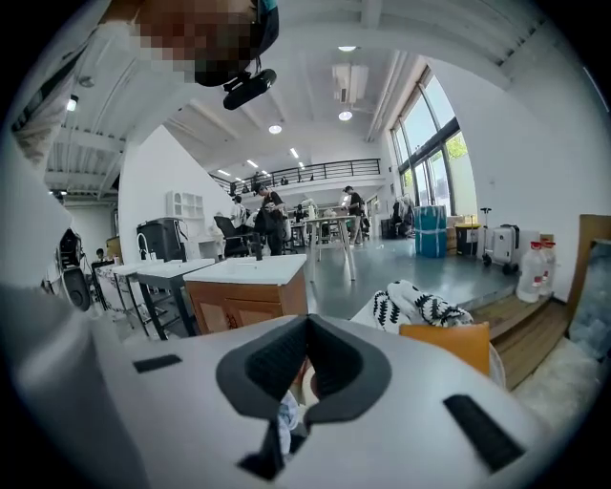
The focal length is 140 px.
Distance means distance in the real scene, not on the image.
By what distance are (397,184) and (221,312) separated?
6.828 m

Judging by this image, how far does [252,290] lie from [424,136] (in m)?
5.526

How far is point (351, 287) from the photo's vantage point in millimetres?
1463

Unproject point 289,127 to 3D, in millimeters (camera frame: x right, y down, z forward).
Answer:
(-856, -5435, 5574)

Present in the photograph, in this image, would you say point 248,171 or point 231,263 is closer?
point 231,263

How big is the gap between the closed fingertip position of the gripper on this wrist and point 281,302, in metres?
0.472

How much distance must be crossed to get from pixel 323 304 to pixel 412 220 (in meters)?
4.964

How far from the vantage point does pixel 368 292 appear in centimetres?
127.9

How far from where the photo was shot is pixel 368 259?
100.62 inches

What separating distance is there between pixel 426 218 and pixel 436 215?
0.193 m

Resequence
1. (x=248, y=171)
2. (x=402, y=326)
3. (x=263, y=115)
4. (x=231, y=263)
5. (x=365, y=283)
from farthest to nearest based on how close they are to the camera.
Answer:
1. (x=248, y=171)
2. (x=263, y=115)
3. (x=365, y=283)
4. (x=231, y=263)
5. (x=402, y=326)

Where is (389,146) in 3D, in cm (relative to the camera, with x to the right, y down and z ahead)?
(350.6, -420.9, 498.8)

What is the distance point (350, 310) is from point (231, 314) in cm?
83.0

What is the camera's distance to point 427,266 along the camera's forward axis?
1.707m

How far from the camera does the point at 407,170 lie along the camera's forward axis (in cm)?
458.8

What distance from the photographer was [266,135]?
5.742 meters

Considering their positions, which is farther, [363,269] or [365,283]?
[363,269]

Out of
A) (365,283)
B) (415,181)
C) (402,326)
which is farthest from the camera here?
(415,181)

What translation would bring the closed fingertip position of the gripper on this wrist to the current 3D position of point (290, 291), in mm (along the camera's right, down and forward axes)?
(-72, 159, 521)

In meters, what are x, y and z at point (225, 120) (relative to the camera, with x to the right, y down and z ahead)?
(-3.641, -5.476, 4.668)

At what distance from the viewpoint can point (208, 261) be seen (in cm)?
102.7

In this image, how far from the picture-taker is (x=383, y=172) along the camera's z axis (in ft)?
19.682

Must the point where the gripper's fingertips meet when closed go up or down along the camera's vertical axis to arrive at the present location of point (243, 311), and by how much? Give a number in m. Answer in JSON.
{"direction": "down", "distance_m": 0.247}

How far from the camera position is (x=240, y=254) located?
79.96 inches

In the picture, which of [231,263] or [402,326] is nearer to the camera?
[402,326]

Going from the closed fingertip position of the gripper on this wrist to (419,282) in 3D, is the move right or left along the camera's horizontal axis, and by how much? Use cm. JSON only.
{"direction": "right", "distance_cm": 121.2}

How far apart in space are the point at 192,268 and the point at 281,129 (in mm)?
6908
